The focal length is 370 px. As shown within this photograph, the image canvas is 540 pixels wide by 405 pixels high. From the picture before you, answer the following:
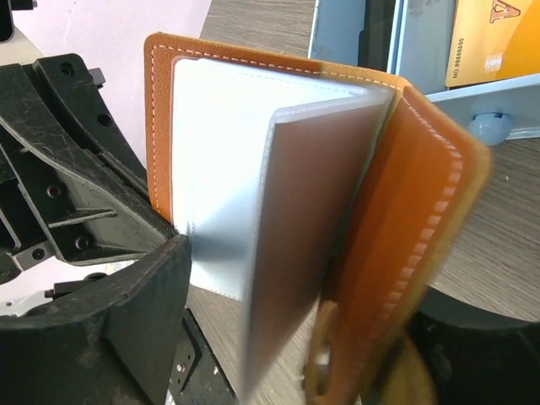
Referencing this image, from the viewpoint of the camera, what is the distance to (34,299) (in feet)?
1.374

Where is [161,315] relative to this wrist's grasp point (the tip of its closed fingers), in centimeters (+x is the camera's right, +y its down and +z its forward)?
(-3.0, 1.6, -4.1)

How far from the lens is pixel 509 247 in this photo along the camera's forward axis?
0.676ft

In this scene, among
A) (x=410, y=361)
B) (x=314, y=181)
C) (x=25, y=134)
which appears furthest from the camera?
(x=25, y=134)

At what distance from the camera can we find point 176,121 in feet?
0.399

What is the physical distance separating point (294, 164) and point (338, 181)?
1.7 cm

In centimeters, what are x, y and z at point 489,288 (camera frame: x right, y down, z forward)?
(12.8, 5.0, 21.1)

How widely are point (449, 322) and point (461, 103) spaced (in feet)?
0.460

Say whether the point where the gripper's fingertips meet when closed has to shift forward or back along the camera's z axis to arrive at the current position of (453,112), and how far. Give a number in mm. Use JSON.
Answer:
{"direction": "forward", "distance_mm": 36}

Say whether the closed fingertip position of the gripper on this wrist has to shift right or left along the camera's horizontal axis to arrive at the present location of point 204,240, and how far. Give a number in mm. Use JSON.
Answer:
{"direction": "left", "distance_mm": 24}

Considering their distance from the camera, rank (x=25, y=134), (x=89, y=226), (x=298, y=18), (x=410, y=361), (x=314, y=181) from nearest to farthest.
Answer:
1. (x=410, y=361)
2. (x=314, y=181)
3. (x=25, y=134)
4. (x=89, y=226)
5. (x=298, y=18)

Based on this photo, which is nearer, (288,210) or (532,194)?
(288,210)

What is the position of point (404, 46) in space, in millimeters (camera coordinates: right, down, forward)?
(73, -85, 198)

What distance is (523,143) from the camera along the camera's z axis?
208 millimetres

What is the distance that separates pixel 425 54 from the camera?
21.1 centimetres

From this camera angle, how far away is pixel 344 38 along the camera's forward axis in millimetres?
273

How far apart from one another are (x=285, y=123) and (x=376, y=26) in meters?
0.232

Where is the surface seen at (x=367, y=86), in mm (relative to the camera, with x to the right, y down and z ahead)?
(26, -31, 96)

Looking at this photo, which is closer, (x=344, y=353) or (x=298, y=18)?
(x=344, y=353)

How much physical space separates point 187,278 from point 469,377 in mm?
106

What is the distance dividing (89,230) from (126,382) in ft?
0.413

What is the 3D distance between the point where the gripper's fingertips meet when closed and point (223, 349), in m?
0.299

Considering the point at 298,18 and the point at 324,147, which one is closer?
the point at 324,147

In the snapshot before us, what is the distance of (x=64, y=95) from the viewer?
0.180 m

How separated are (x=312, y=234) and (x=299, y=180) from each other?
20 mm

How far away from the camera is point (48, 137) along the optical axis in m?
0.167

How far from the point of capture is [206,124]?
11.7 cm
